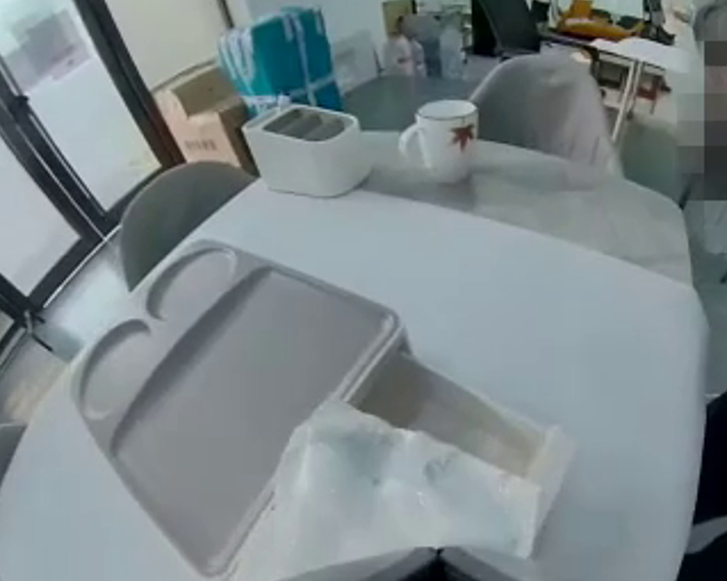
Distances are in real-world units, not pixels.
Question: Point (347,272) is how far from point (427,377)? No need to be exact.
Answer: 0.20 m

Question: How far from point (306,85) is point (650,103)? No need to be exact.
Answer: 2.77 m

Question: What's the z-distance of point (340,151) from the camera? No need to be exact.
Answer: 0.45 m

Question: From this vantage point, how far off is point (650,103)? No need to be exact.
Answer: 2.31 m

Question: distance camera point (306,85)
No need to be exact.
Answer: 2.00 m

Question: depth check: point (226,308) beyond point (427,377)?
Answer: Yes

Question: Please verify whether the lens is less than 0.52 m from point (347,272).
Answer: Yes

